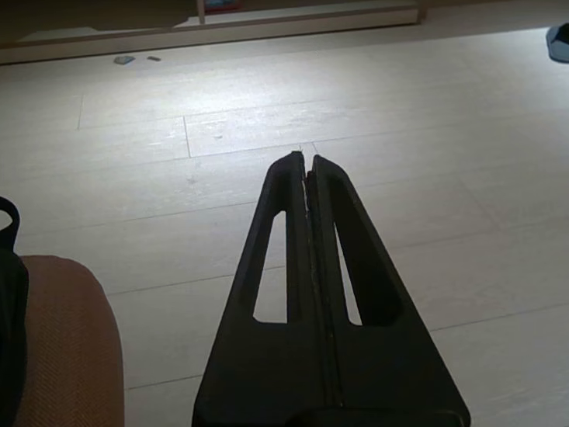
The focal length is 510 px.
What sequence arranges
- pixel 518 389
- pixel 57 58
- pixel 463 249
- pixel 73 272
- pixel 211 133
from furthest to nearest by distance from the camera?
pixel 57 58 → pixel 211 133 → pixel 463 249 → pixel 518 389 → pixel 73 272

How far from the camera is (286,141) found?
128.3 cm

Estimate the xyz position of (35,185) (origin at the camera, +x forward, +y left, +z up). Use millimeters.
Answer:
(1162, 591, 66)

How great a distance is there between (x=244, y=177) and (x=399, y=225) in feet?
1.213

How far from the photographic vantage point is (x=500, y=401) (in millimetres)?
794

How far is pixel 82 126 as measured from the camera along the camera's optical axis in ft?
4.397

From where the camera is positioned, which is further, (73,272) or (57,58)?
(57,58)

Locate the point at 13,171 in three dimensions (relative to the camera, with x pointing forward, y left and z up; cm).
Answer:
(120.0, 66.6, 10.4)

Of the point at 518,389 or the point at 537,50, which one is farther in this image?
the point at 537,50

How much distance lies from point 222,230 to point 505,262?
568 mm

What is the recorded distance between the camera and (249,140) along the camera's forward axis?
1.299 m

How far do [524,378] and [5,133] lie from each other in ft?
4.351

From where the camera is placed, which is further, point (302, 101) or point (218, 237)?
point (302, 101)

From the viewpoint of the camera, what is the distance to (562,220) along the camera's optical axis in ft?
3.607

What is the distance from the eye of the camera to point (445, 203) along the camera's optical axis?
1135 millimetres

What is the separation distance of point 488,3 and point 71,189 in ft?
5.754

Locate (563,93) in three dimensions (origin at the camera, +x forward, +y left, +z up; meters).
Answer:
(1.501, -0.824, 0.356)

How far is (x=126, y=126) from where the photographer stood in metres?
1.341

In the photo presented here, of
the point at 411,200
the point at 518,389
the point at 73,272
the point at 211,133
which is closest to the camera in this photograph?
the point at 73,272

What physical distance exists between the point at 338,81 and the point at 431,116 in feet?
1.009

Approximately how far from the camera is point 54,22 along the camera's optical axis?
5.453 ft

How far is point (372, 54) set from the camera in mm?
1669

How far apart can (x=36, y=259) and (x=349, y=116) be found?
108.4cm
